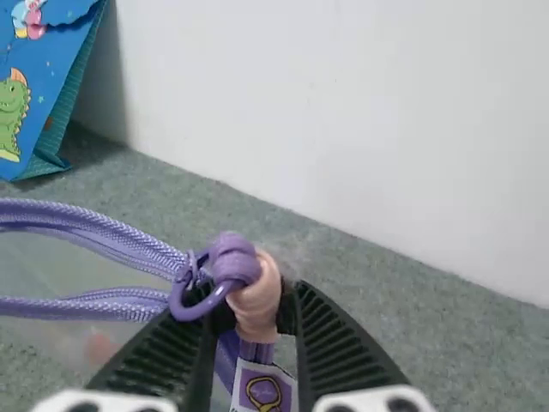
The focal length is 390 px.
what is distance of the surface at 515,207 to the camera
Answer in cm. Depth: 39.5cm.
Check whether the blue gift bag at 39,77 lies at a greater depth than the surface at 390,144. Yes
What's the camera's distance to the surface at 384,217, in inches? Somewhere near 18.5in.
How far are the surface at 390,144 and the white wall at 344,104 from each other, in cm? Just about 6.7cm.
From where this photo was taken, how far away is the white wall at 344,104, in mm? I'd say 421mm.
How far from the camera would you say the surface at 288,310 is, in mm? Close to 116mm.
